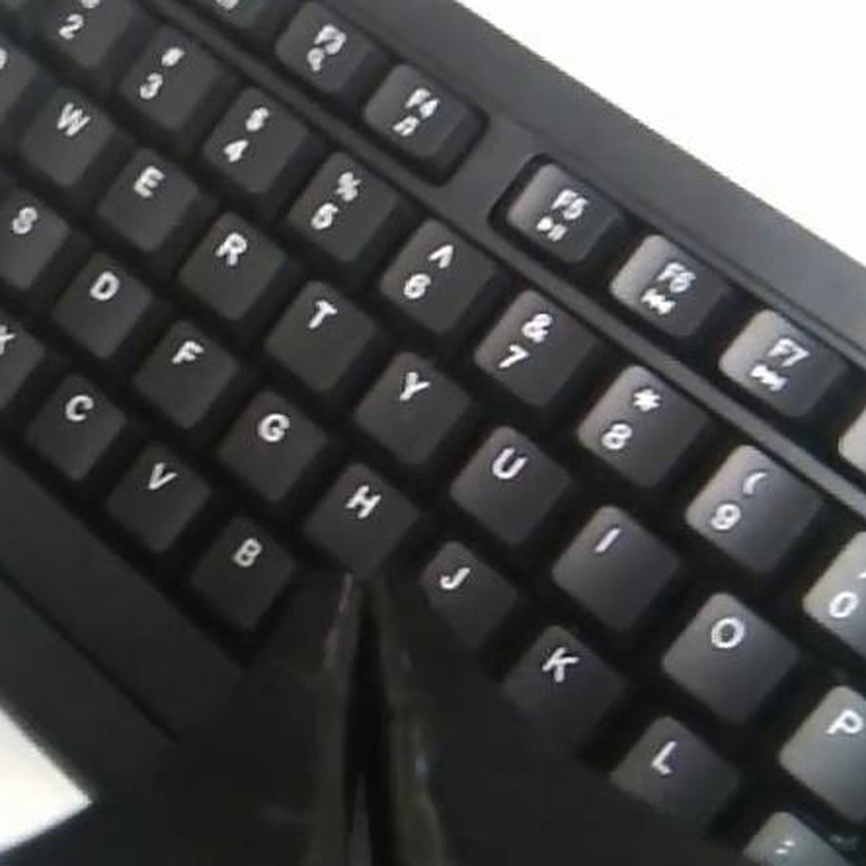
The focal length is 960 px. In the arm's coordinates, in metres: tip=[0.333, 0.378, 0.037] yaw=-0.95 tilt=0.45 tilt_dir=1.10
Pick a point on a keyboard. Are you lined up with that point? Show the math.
Keyboard: at (147, 305)
Going straight down, the gripper lands at: (399, 647)
Gap right in the image: about -0.045 m
Gap up in the image: about 0.054 m
Image right, in the arm's axes = (cos(yaw), sin(yaw)) = (cos(-0.95), sin(-0.95)) = (0.582, -0.813)
Image up, in the arm's axes = (-sin(yaw), cos(yaw)) = (0.813, 0.582)
Move = gap right * image right + gap up * image up = -0.045 * (0.582, -0.813) + 0.054 * (0.813, 0.582) = (0.018, 0.068) m
New position = tip + move = (0.333, 0.378) + (0.018, 0.068) = (0.351, 0.446) m
Length of the move = sqrt(0.018^2 + 0.068^2) = 0.070 m
Lined up (within 0.02 m)? 0.070 >= 0.02, so no
